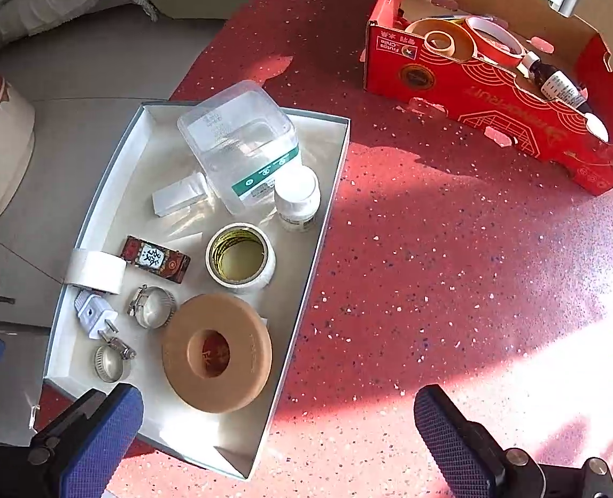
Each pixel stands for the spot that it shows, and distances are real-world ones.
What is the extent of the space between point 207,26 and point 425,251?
1.399m

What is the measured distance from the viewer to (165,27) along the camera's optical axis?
1.174m

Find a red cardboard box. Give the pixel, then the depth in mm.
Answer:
(488, 82), 223 mm

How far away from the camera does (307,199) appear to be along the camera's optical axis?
21.2cm

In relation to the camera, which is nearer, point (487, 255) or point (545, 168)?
point (487, 255)

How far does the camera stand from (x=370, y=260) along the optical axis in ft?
0.849

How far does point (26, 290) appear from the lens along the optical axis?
87.7 cm

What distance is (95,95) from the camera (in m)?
1.104

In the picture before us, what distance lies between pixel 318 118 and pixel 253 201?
0.297ft

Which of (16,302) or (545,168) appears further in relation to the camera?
(16,302)

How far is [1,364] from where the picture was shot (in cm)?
80.8

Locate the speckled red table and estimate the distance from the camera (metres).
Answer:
[462, 274], 0.250 metres

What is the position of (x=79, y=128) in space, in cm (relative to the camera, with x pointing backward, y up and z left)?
(-105.9, 53.4, 90.6)

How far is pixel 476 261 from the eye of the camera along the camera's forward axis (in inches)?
9.91

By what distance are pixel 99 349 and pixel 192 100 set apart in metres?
0.274

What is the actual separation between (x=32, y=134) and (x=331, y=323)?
156.8 cm

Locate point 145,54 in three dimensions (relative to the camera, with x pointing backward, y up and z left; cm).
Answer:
(-113.7, 88.3, 66.9)

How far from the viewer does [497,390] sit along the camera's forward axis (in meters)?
0.220

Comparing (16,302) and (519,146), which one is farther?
(16,302)
